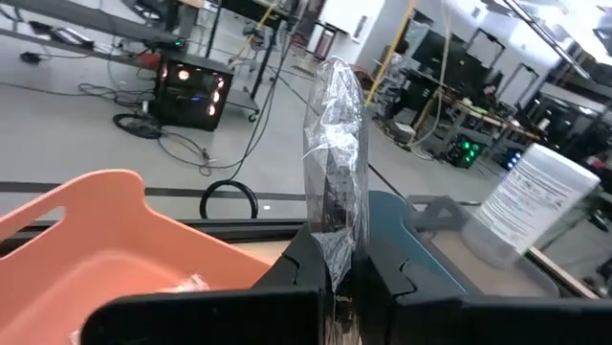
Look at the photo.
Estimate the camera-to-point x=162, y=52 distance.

The z-distance from the camera to point x=162, y=52 is 2.05 m.

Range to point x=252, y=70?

Point x=252, y=70 sits 3.37 m from the camera.

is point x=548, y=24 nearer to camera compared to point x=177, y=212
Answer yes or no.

no

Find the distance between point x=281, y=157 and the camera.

In this image, the depth of point x=281, y=157 is roughly 2.53 m.

